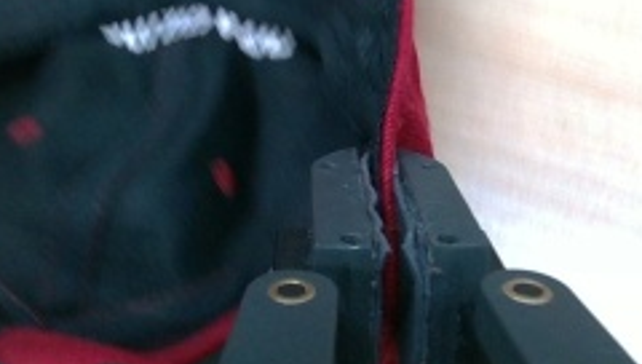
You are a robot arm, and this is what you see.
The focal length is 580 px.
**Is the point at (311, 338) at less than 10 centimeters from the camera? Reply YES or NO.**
YES

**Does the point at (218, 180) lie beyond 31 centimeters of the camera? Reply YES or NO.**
NO

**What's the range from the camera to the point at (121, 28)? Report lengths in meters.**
It's about 0.196 meters away.

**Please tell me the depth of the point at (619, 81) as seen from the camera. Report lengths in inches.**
The point at (619, 81) sits about 6.7 inches away.

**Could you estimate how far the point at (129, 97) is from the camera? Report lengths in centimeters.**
The camera is 18.5 centimeters from the point at (129, 97).

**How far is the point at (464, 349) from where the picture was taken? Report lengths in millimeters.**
Depth: 81 millimeters.

